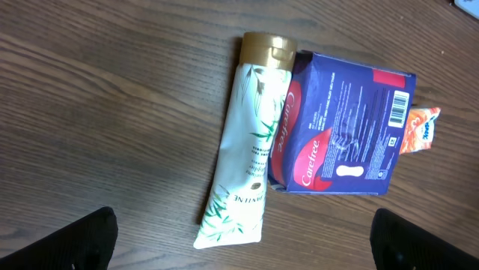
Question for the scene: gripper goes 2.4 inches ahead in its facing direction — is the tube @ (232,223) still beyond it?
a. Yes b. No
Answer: a
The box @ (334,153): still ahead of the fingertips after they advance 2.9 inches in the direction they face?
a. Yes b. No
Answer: a
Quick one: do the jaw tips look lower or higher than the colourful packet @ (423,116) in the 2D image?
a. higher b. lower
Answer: b
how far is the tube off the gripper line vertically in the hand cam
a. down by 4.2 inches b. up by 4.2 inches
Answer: a
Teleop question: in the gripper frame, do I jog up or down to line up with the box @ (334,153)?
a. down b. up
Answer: a
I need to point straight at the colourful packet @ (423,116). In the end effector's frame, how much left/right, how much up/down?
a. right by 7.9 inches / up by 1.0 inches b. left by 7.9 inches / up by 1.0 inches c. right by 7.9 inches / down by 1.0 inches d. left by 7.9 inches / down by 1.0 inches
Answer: c
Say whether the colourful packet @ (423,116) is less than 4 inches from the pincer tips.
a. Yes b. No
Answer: b
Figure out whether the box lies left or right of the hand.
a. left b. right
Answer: b
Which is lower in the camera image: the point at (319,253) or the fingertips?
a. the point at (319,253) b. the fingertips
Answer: a
